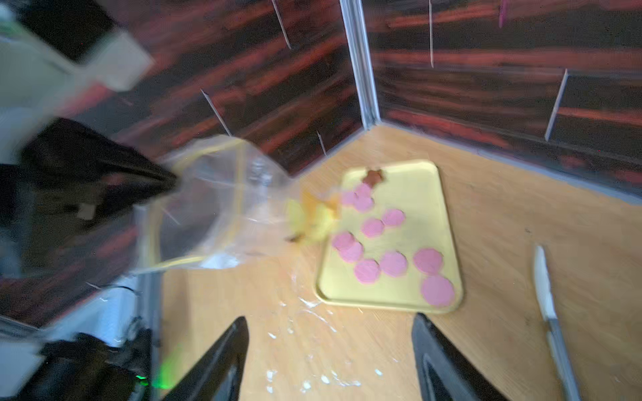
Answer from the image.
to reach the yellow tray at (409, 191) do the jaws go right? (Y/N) Y
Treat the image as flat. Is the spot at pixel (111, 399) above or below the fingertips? below
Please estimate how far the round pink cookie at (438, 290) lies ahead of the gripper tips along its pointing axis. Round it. 7in
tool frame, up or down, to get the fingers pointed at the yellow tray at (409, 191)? down
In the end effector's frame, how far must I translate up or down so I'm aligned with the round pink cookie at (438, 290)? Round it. down by 6in
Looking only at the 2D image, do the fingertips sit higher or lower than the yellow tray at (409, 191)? lower
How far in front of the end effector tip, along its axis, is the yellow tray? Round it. 14in
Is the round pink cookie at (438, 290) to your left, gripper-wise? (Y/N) N
